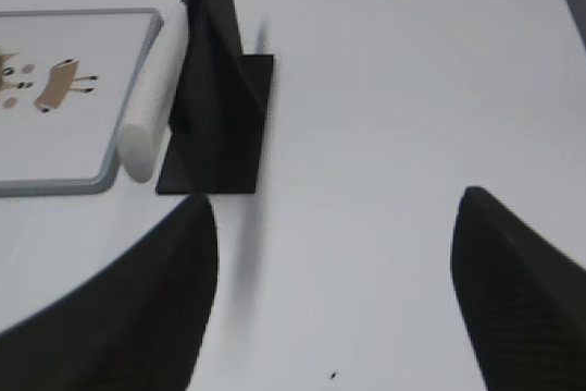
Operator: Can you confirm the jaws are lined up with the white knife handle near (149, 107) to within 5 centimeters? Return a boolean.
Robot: False
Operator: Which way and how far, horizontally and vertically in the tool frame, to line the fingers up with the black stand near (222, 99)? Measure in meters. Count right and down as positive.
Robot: (-0.088, 0.086)
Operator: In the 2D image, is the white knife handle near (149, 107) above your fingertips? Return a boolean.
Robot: True
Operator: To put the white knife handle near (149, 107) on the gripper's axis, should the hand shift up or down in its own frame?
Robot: down
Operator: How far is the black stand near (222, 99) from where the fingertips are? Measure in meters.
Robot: 0.323
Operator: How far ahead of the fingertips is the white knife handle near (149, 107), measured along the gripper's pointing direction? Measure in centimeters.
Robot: 16.3
